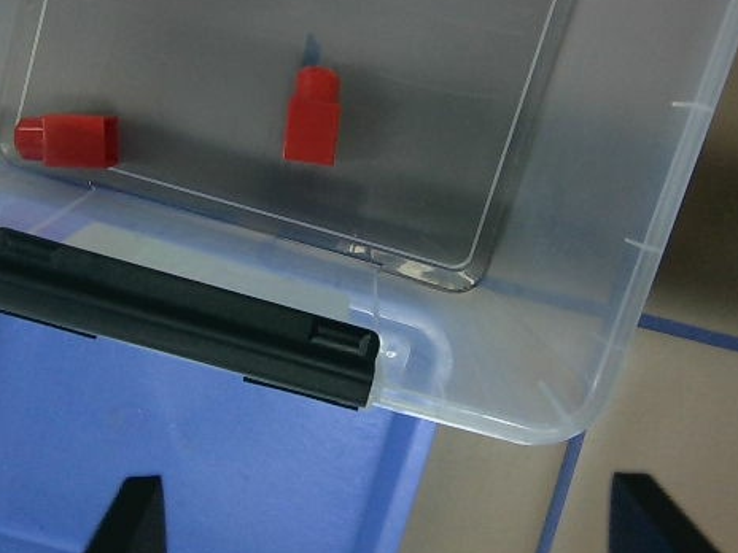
Would turning the camera to the left make the red block at <51, 139> drift toward the edge of the frame? Answer in JSON.
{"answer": "no"}
Suppose you stand behind the camera facing the same way. Which shoulder, right or left, is the red block at <51, 139> closer to? Answer in JSON.
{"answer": "left"}
